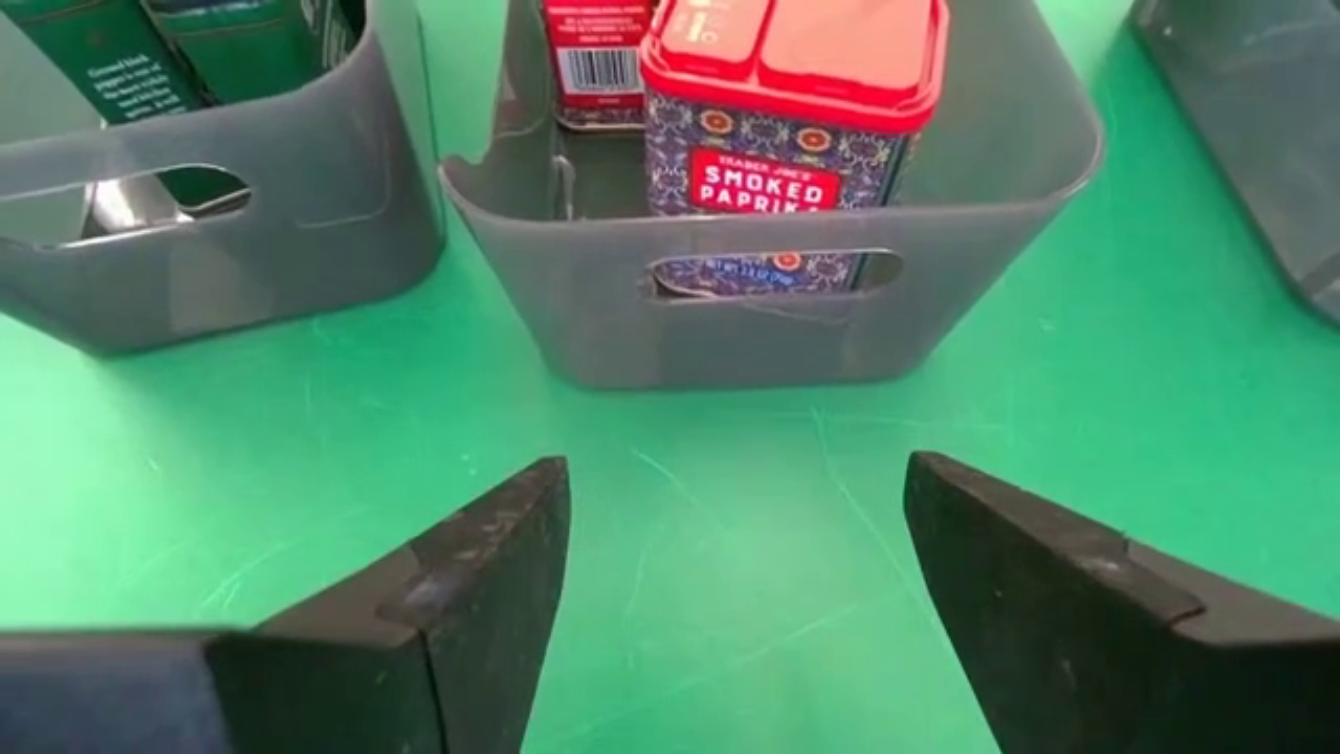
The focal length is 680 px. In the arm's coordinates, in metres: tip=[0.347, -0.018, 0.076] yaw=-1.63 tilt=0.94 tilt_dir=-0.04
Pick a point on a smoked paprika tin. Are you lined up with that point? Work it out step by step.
Smoked paprika tin: at (775, 189)
Going straight down, the gripper lands at: (716, 627)
Error right in the picture ≈ 0.016 m
Error up in the picture ≈ 0.093 m
Picture right, in the arm's axes = (cos(yaw), sin(yaw)) = (cos(-1.63), sin(-1.63)) = (-0.059, -0.998)
Picture up, in the arm's axes = (-sin(yaw), cos(yaw)) = (0.998, -0.059)
Move = error right * picture right + error up * picture up = 0.016 * (-0.059, -0.998) + 0.093 * (0.998, -0.059) = (0.092, -0.021) m
Goal = tip + move = (0.347, -0.018) + (0.092, -0.021) = (0.439, -0.039) m
Distance to move = sqrt(0.092^2 + (-0.021)^2) = 0.094 m
Lined up (within 0.02 m)? 0.094 >= 0.02, so no
